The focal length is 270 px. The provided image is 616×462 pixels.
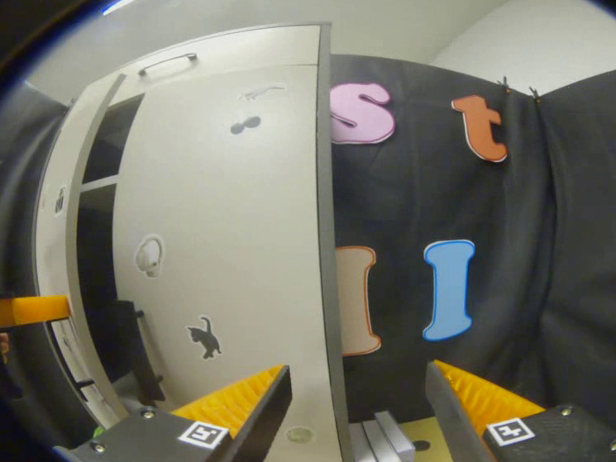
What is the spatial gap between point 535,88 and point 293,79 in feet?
3.446

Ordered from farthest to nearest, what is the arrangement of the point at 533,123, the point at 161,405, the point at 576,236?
1. the point at 533,123
2. the point at 576,236
3. the point at 161,405

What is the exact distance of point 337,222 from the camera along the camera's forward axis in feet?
2.046

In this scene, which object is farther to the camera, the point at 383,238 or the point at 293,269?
the point at 383,238

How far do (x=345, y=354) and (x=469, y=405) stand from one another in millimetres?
612

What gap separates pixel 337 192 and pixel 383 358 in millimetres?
512

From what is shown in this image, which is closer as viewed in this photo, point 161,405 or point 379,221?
point 161,405

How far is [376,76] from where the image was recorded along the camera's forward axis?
2.140 ft

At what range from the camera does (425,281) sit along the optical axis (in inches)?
24.29

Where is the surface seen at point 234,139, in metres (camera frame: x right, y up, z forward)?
(-0.092, 0.125, 0.296)

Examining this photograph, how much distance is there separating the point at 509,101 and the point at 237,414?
3.506 feet

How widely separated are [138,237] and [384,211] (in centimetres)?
52.4

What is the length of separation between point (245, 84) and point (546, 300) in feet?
3.248

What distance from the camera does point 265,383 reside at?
0.388ft

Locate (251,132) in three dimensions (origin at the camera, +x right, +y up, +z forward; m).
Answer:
(-0.072, 0.134, 0.298)

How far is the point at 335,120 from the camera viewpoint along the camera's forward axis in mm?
624

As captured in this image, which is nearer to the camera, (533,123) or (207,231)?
(207,231)

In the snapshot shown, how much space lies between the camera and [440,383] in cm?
10.1

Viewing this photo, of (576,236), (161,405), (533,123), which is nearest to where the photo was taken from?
(161,405)

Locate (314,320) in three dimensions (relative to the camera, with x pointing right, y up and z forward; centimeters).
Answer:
(0.5, -11.4, 28.4)

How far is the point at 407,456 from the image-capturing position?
0.288 metres

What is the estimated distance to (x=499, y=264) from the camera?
0.595m

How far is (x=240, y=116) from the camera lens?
0.299 metres
